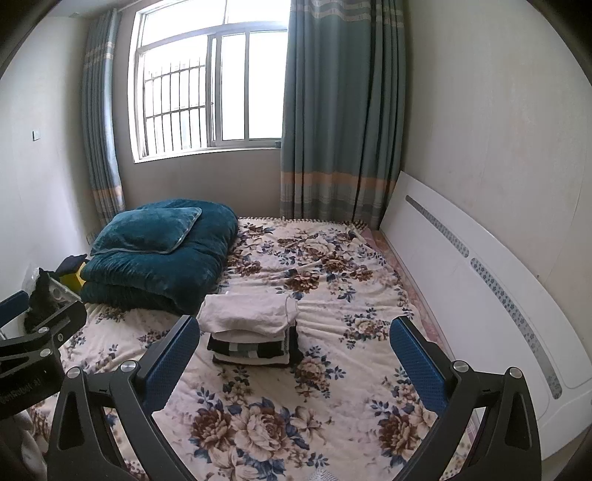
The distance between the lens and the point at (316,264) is 1.224 metres.
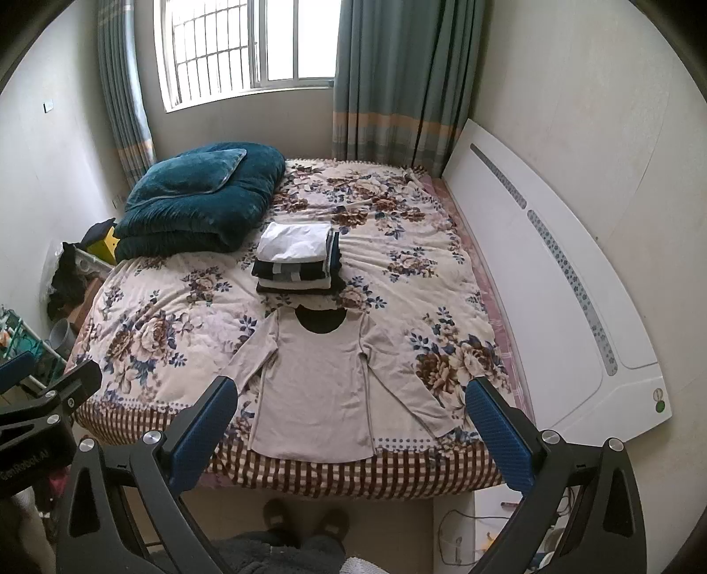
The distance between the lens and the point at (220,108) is 1.441 metres.
